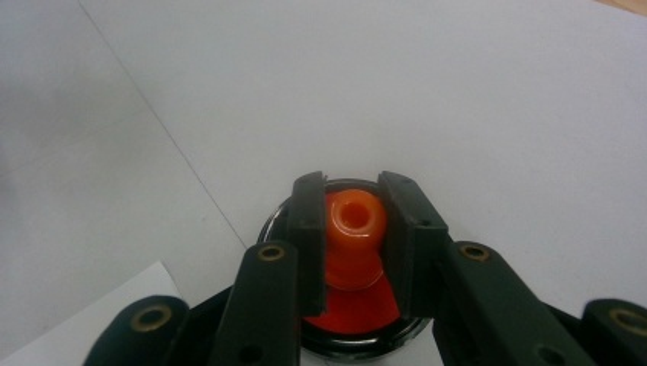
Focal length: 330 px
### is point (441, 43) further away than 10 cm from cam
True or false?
True

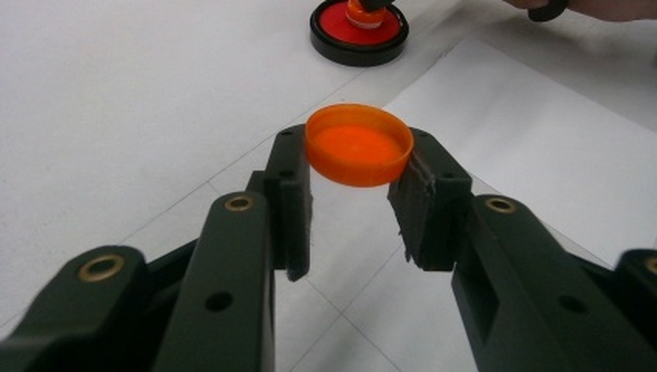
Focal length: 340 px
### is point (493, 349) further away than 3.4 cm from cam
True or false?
True

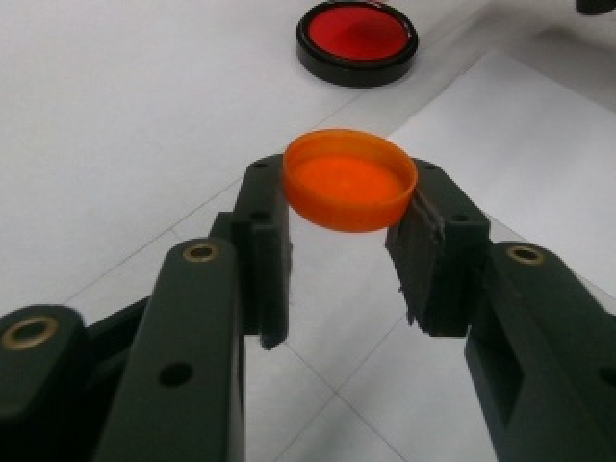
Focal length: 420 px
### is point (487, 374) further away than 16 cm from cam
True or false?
False

